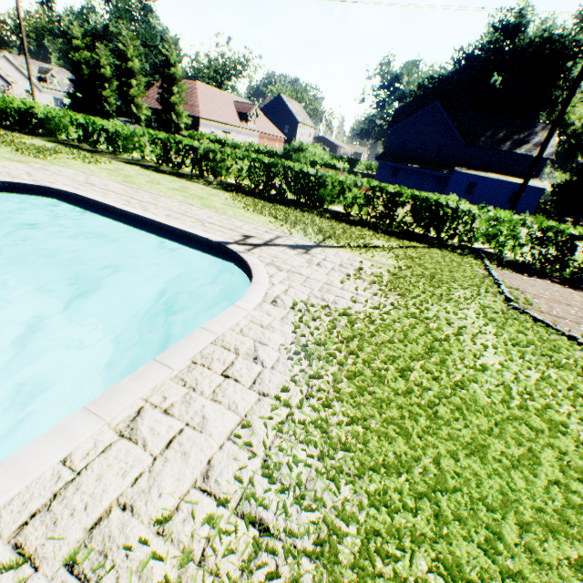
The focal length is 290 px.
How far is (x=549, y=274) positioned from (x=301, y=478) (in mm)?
13268

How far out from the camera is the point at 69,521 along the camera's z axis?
201cm

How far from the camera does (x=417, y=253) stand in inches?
397

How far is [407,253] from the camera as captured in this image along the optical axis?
9.78m

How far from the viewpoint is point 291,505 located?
2350mm

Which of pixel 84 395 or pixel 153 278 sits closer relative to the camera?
pixel 84 395

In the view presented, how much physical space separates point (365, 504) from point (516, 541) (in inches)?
50.1

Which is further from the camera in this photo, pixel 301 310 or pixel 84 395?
pixel 84 395

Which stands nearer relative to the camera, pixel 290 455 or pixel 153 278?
pixel 290 455

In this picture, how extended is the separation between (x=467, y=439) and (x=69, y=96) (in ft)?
180

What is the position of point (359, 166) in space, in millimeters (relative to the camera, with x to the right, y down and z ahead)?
(15569, -28735, 66875)

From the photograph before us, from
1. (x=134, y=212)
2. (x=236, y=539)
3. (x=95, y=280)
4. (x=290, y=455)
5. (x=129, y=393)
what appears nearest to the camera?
(x=236, y=539)

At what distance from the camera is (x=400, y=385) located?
12.5ft

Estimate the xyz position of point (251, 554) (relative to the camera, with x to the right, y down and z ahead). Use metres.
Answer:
(-0.28, 1.84, 2.04)

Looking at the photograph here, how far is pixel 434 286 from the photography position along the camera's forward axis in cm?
742

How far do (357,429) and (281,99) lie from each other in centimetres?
7161

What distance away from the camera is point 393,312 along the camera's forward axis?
5.75 meters

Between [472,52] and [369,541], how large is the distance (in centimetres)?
7228

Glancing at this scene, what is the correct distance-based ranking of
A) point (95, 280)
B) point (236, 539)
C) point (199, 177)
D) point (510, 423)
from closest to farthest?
point (236, 539)
point (510, 423)
point (95, 280)
point (199, 177)

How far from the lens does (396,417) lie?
130 inches

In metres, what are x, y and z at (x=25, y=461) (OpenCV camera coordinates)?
(-2.05, 1.31, 2.25)

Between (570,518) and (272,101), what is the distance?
72.8 meters

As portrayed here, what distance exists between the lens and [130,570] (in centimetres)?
182
